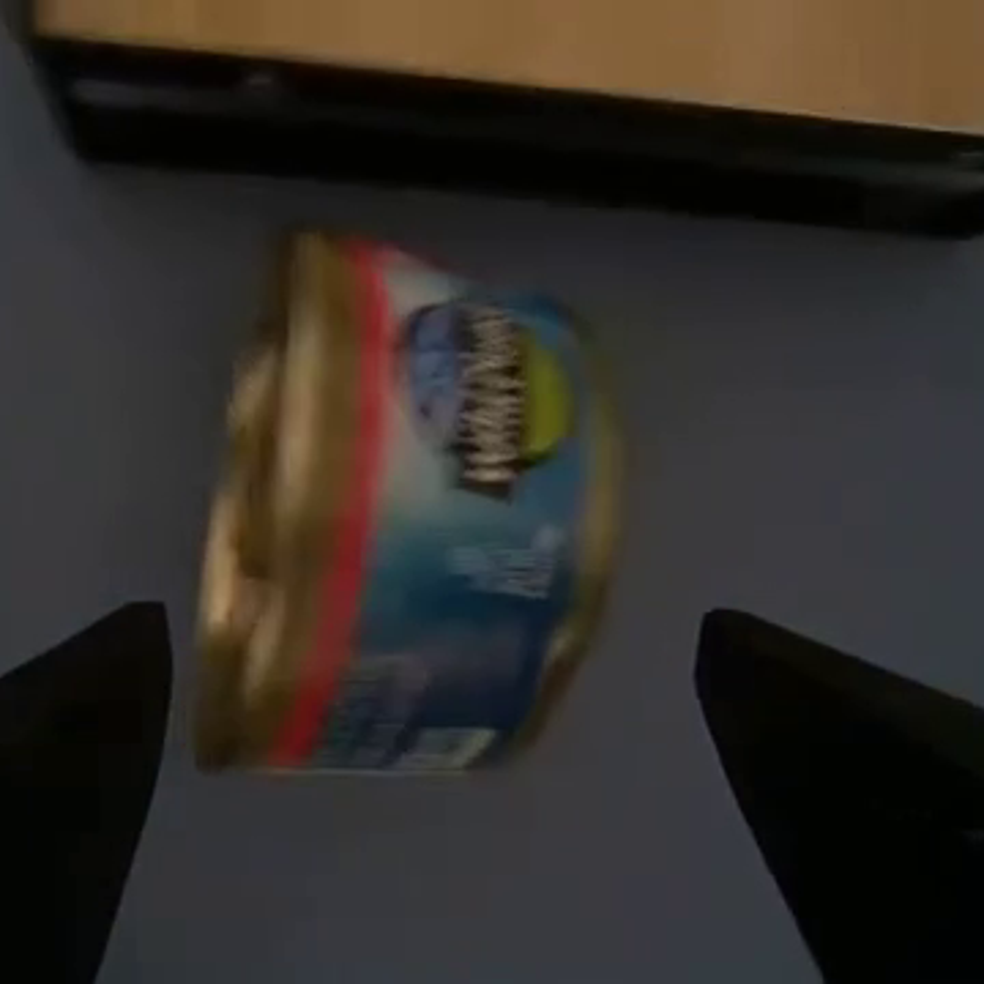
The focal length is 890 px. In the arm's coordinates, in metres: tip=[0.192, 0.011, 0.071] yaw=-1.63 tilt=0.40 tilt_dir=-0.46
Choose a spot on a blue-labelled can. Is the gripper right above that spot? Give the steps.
Blue-labelled can: pixel (403, 537)
Where the gripper would land: (441, 650)
Offset right in the picture: about -0.006 m
Offset up in the picture: about 0.015 m
Picture right, in the arm's axes = (cos(yaw), sin(yaw)) = (cos(-1.63), sin(-1.63)) = (-0.059, -0.998)
Picture up, in the arm's axes = (-sin(yaw), cos(yaw)) = (0.998, -0.059)
Move = offset right * picture right + offset up * picture up = -0.006 * (-0.059, -0.998) + 0.015 * (0.998, -0.059) = (0.015, 0.005) m
New position = tip + move = (0.192, 0.011) + (0.015, 0.005) = (0.207, 0.016) m
Distance to move = sqrt(0.015^2 + 0.005^2) = 0.016 m
Lined up (within 0.02 m)? 0.016 < 0.02, so yes
